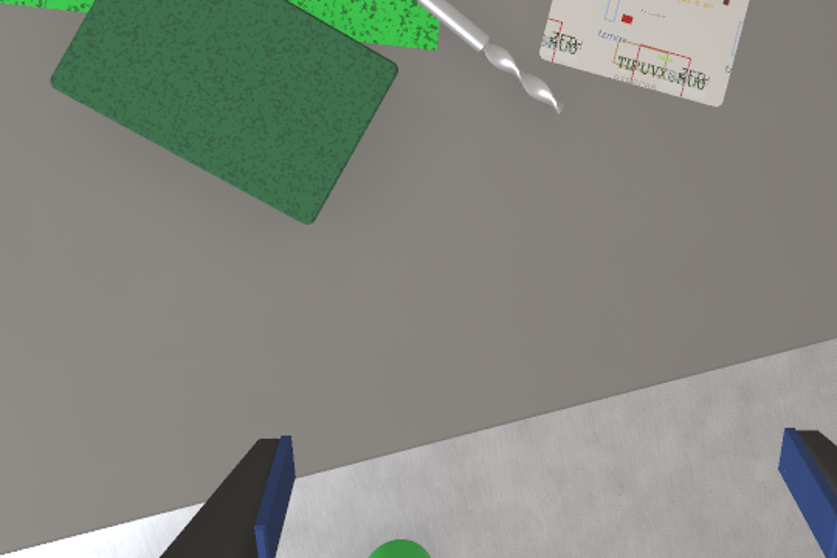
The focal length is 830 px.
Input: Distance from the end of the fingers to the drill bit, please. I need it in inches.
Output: 8.4 inches.
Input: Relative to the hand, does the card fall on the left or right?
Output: Right.
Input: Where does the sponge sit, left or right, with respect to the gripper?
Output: Left.
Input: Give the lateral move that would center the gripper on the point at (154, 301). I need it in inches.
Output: Left 5.5 inches.
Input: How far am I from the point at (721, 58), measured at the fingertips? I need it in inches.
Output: 9.9 inches.
